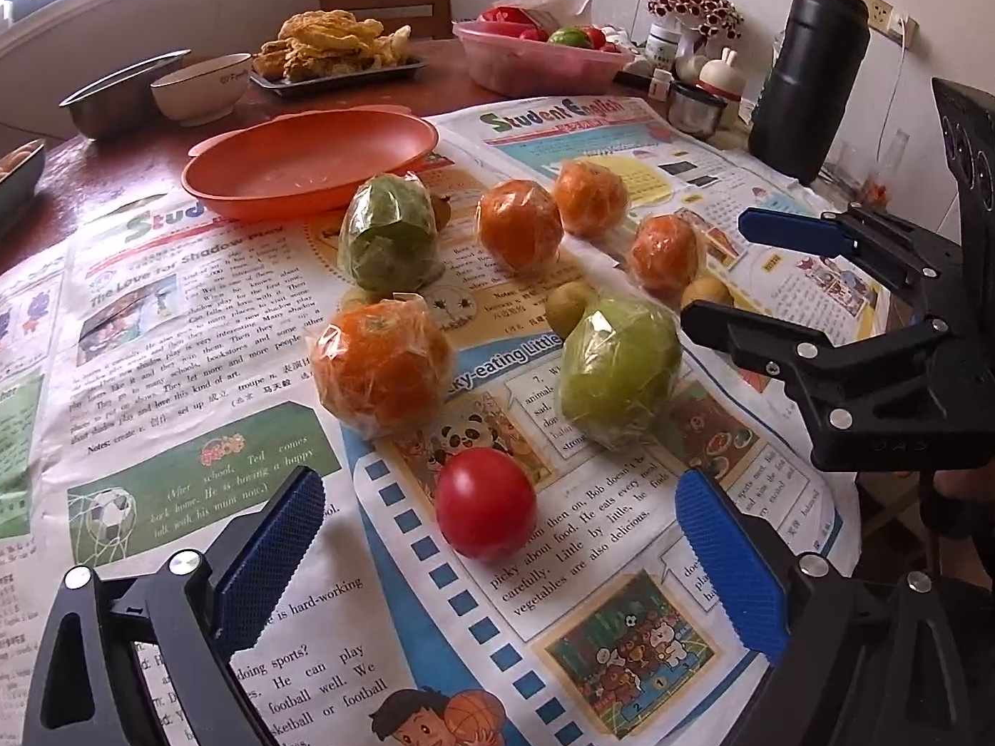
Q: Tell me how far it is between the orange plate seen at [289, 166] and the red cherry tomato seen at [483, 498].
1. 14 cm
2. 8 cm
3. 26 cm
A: 3.
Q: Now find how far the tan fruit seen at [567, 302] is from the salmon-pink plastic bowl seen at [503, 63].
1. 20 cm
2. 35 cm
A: 2.
